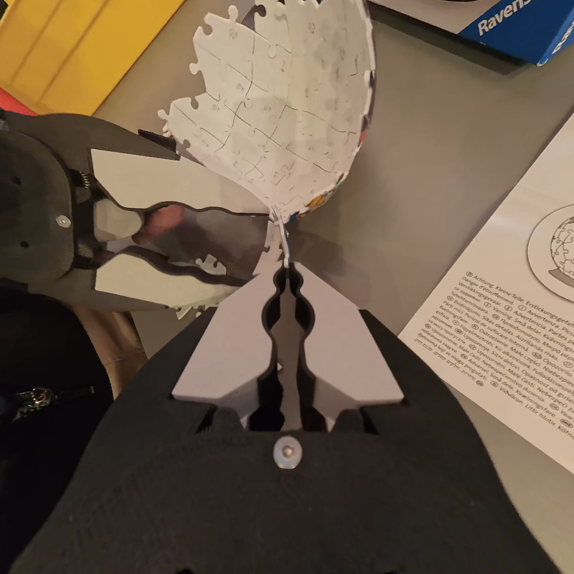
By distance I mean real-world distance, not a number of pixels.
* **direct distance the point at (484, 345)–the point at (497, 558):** 11 centimeters.
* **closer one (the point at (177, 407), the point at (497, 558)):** The point at (497, 558).
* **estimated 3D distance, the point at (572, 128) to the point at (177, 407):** 21 centimeters.
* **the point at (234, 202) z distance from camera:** 14 centimeters.
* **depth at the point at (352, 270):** 16 centimeters.
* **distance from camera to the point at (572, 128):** 12 centimeters.
